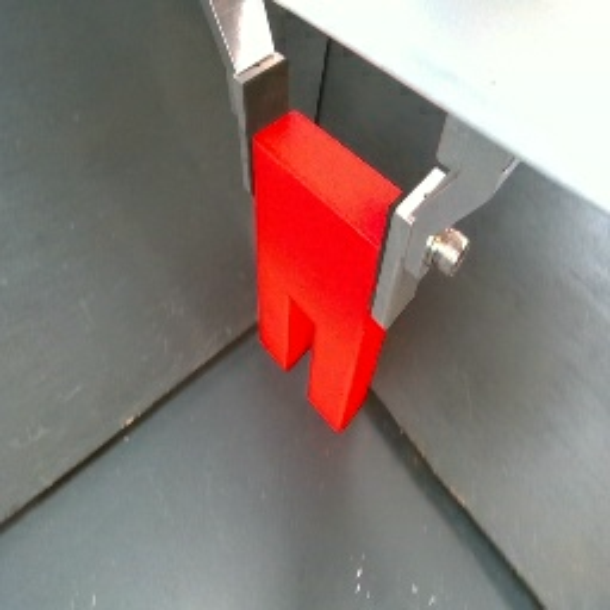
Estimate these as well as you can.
What's the camera's distance to point column 144, row 325? Reply in plain English. Answer: About 18.6 centimetres from the camera.
Point column 437, row 313 from point column 153, row 289, distance? Reply in plain English. Answer: That's roughly 14.2 centimetres.
Point column 544, row 499 or point column 153, row 289: which one is nearer the camera? Reply in plain English. Answer: Point column 544, row 499 is the nearer one.
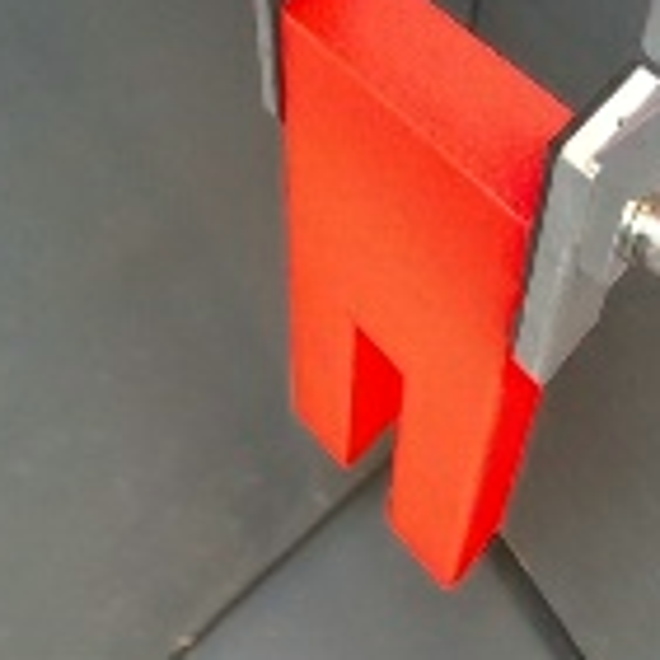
What's the camera's distance to point column 470, row 53? Reply in plain English. Answer: About 14.7 centimetres from the camera.
Point column 35, row 30 from point column 264, row 269, distance? Reply in plain English. Answer: That's roughly 8.9 centimetres.
Point column 35, row 30 or point column 578, row 170: which one is nearer the camera? Reply in plain English. Answer: Point column 578, row 170 is the nearer one.
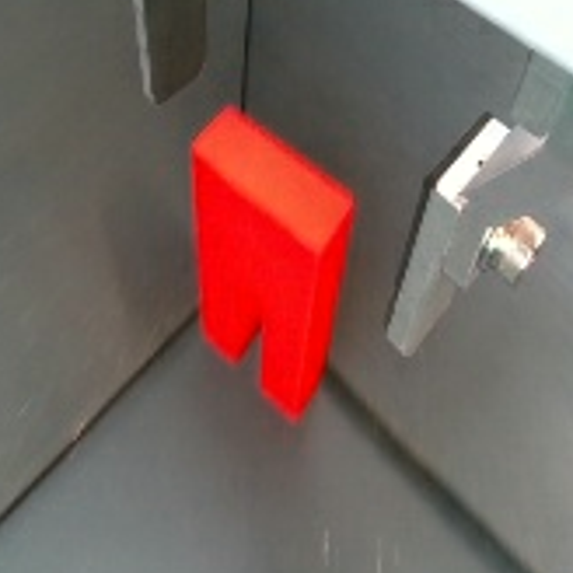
What's the camera's distance to point column 26, row 36? Reply in plain English. Answer: About 23.3 centimetres from the camera.
Point column 5, row 211 from point column 172, row 54, distance? Reply in plain English. Answer: That's roughly 11.6 centimetres.
Point column 228, row 204 or point column 438, row 490: which one is nearer the camera? Reply in plain English. Answer: Point column 228, row 204 is the nearer one.
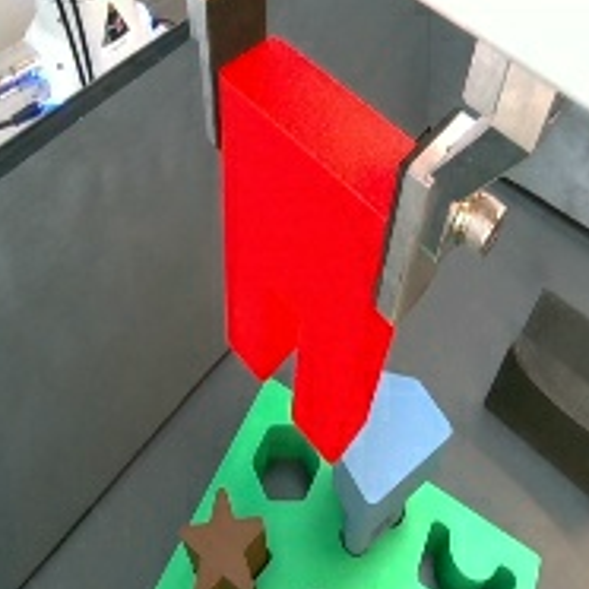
What's the camera's distance to point column 182, row 508? Reply in plain English. Answer: About 42.3 centimetres from the camera.
Point column 524, row 74 from point column 68, row 112, distance? Reply in plain English. Answer: That's roughly 43.4 centimetres.
Point column 109, row 520 or point column 289, row 191: which one is nearer the camera? Reply in plain English. Answer: Point column 289, row 191 is the nearer one.
